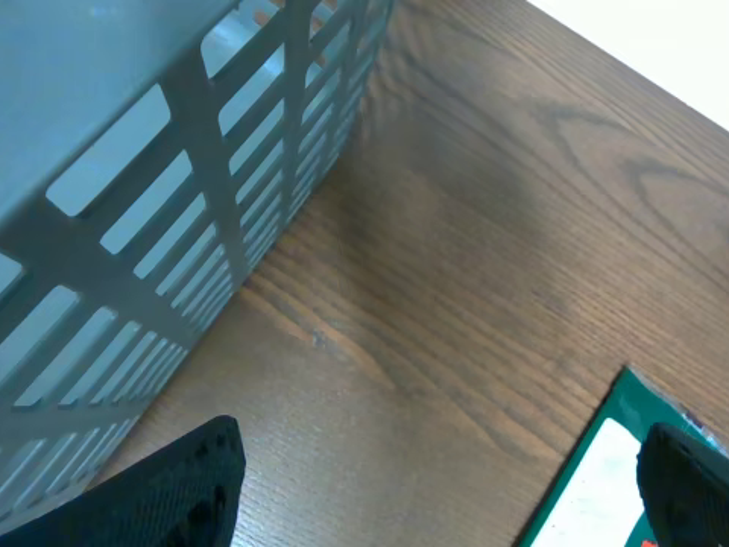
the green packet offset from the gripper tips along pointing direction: 6.0 inches
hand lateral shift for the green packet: Right by 4.0 inches
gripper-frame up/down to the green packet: Down by 8.2 inches
